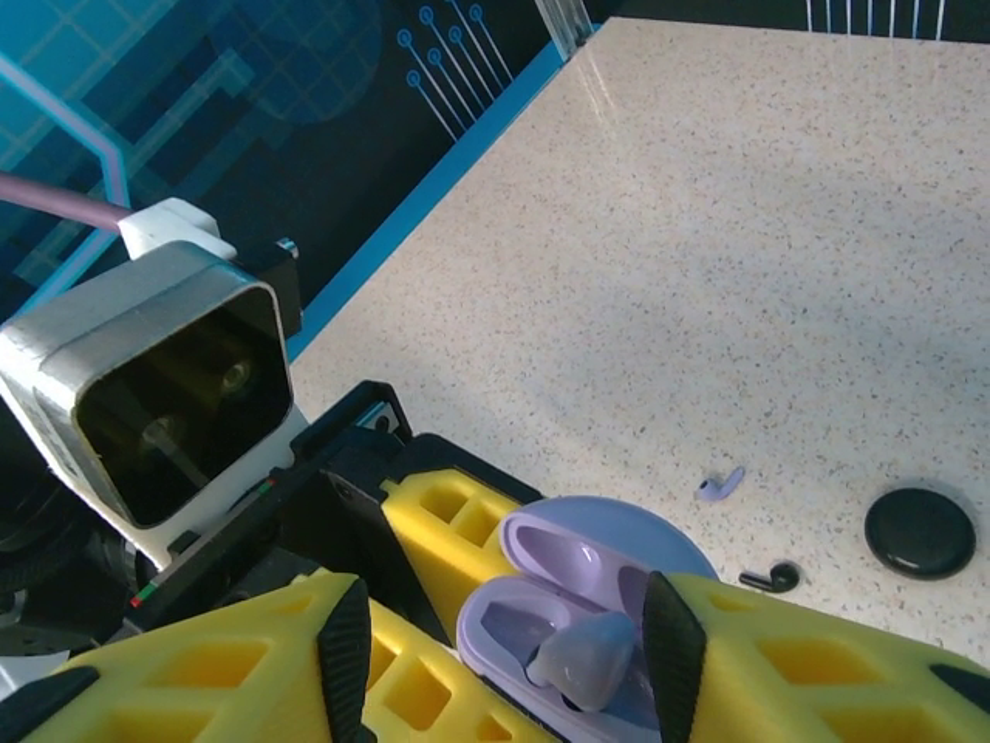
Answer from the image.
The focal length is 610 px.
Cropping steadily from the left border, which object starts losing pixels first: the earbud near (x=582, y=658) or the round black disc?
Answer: the earbud
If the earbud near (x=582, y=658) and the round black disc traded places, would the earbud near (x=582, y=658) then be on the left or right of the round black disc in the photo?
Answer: right
